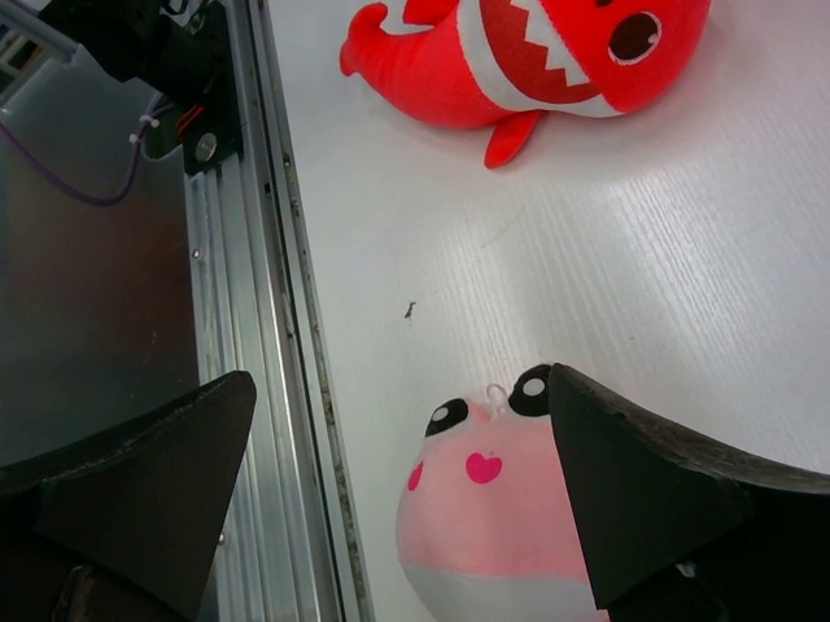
Input: Lateral shift needed to align the end effector with the red shark?
Output: 4.8 cm to the right
Input: What's the range from the camera to the pink plush at <488, 541>?
Output: 19.9 cm
Input: Distance from the jaw tips to the red shark along the approach axis?
Output: 18.9 cm
Input: lateral offset of the pink plush at <488, 541> from the gripper fingers?
Output: 3.3 cm to the right
